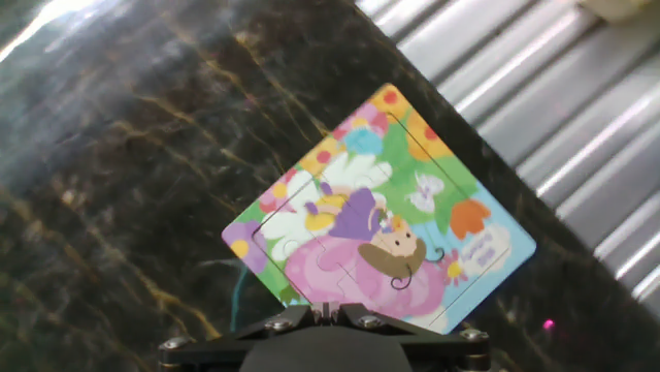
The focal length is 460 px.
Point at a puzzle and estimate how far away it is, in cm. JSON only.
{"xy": [378, 230], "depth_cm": 30.3}
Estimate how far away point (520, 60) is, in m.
0.319
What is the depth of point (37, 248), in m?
0.294
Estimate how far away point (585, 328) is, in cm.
31.6
